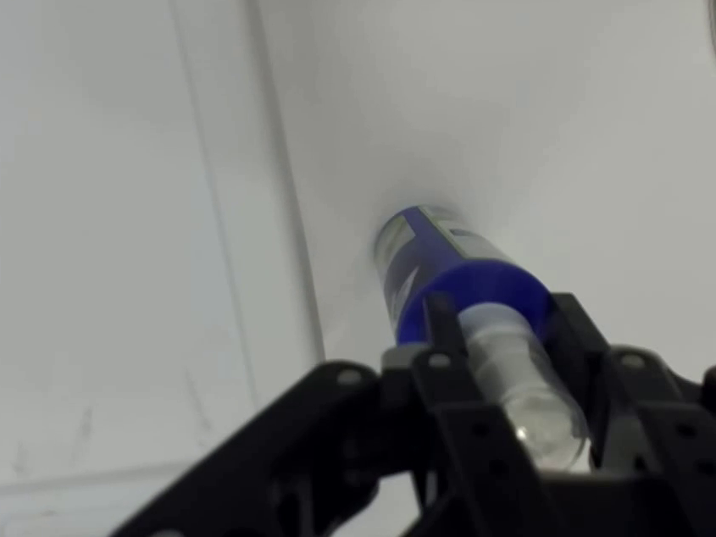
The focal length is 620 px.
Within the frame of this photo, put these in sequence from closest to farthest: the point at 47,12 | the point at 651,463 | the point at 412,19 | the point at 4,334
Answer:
the point at 651,463 < the point at 47,12 < the point at 4,334 < the point at 412,19

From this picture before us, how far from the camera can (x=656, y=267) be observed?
309 millimetres

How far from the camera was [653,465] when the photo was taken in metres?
0.092

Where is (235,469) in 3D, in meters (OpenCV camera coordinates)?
(-0.019, 0.030, 0.095)

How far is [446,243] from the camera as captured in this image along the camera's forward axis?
0.724ft

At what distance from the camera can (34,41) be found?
0.207 metres

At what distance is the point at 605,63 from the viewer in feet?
0.960

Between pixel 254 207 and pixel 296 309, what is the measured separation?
0.037m

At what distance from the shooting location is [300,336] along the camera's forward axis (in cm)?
21.5

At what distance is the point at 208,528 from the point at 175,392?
15.0 cm

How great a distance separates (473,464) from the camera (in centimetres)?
8.9

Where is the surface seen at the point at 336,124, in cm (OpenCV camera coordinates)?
(-1.0, -7.3, 31.3)

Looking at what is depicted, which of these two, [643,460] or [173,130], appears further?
[173,130]

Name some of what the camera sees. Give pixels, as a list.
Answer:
- clear cap [515,383]

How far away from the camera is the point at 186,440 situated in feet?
0.757

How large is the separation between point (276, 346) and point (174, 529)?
133mm

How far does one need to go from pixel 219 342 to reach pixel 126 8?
11.4 cm

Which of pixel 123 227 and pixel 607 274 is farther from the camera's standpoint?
pixel 607 274
